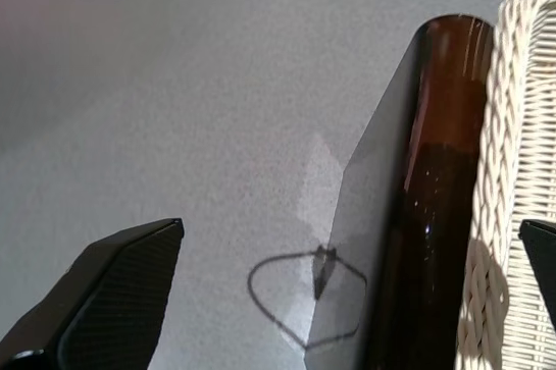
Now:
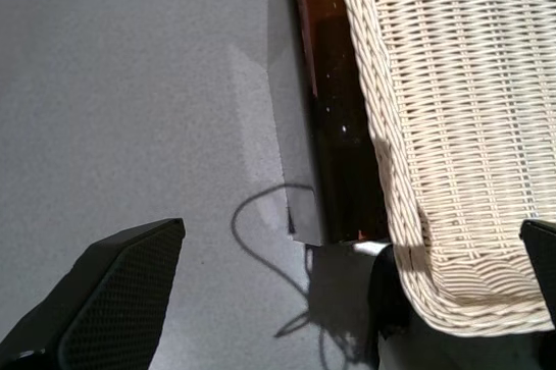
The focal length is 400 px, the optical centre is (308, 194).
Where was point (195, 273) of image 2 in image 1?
[189, 348]
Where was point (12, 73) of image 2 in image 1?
[110, 88]
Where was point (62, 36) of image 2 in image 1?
[168, 70]
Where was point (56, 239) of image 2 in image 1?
[75, 255]
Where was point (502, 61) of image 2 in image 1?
out of view
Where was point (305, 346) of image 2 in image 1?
out of view
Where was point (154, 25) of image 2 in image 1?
[253, 90]
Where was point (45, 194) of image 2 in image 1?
[86, 208]
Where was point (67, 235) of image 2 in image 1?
hidden
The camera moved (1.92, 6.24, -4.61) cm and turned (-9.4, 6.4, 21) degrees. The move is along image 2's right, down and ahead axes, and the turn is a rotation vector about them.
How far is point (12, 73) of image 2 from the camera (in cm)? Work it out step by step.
In image 1: (110, 88)
Lens distortion: too large to triangulate
Depth by eye ≈ 65.5 cm
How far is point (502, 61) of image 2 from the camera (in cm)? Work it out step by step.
In image 1: out of view, so can't triangulate
Depth by eye ≈ 27.3 cm
